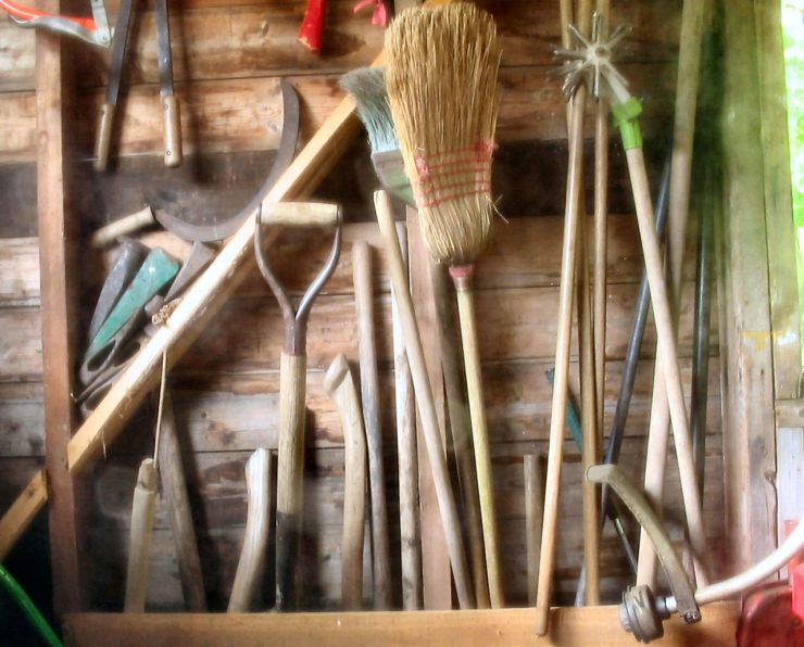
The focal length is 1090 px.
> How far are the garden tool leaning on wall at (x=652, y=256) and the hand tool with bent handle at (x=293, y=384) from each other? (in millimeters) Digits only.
685
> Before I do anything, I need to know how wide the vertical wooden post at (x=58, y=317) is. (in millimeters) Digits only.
58
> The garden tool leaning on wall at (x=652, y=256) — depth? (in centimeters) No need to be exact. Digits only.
193
